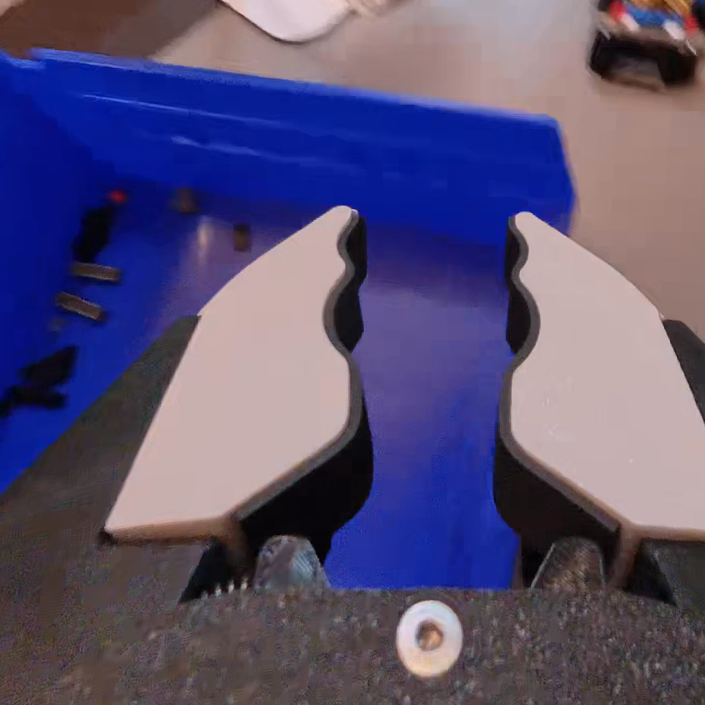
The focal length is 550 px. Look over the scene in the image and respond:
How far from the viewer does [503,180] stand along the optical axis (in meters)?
0.23

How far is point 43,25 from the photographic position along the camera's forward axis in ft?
1.38

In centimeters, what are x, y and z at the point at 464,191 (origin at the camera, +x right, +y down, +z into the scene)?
(5.6, -8.0, 25.4)

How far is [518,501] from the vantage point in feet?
0.25

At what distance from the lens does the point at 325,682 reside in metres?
0.05

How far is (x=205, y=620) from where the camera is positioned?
0.189 ft

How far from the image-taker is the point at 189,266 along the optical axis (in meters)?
0.34

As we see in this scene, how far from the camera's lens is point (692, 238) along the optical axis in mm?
263

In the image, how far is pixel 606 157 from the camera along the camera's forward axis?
283 millimetres

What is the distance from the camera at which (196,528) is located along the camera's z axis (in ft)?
0.23
